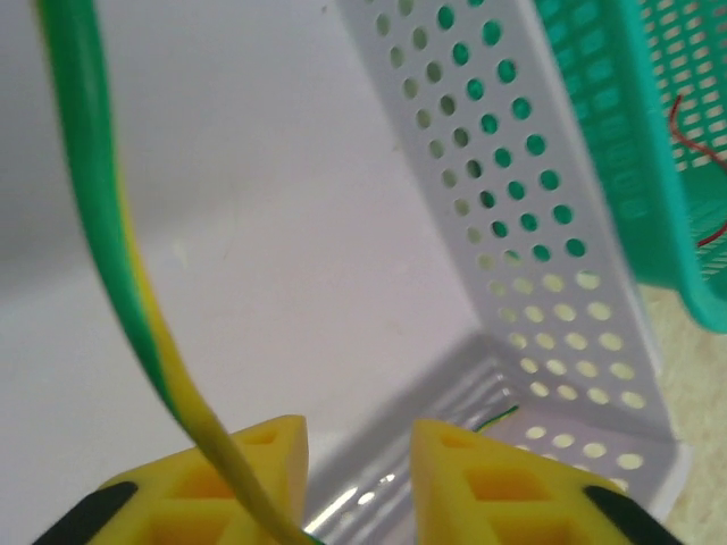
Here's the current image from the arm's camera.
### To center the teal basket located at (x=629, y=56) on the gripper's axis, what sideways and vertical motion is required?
Move the gripper 8.7 centimetres to the right and 7.3 centimetres up.

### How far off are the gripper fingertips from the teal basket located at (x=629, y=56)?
It measures 14.6 centimetres.

